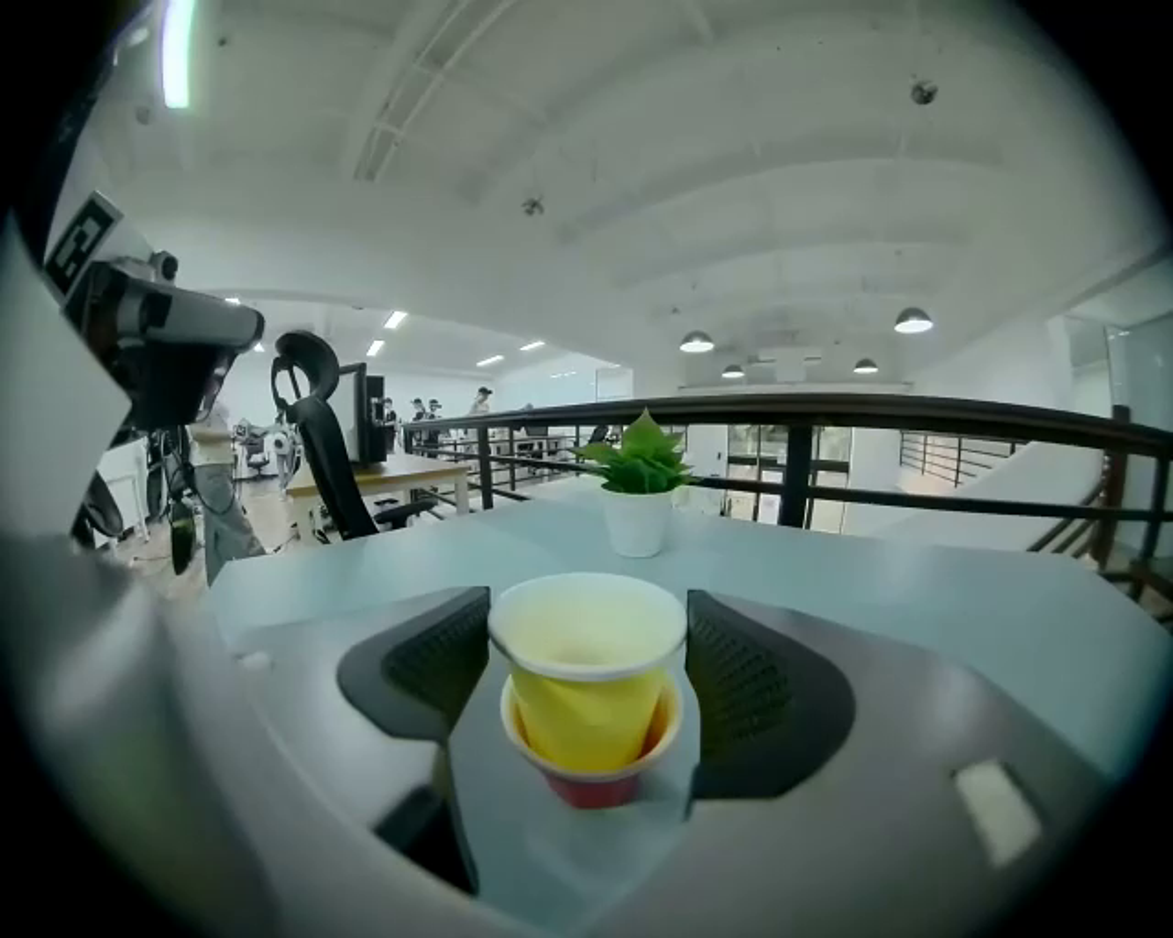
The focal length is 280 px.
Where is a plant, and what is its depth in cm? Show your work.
Location: (646, 464)
Opposite edges: (605, 480), (679, 438)
Size in pixels = sqrt((679 - 605)**2 + (480 - 438)**2) = 85 px
True size ~ 12.0 cm
Distance from the camera = focal length * true size / size in pixels = 280 * 12.0 / 85 = 39.5 cm
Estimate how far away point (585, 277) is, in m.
4.202
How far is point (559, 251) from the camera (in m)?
3.645
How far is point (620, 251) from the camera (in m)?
3.616
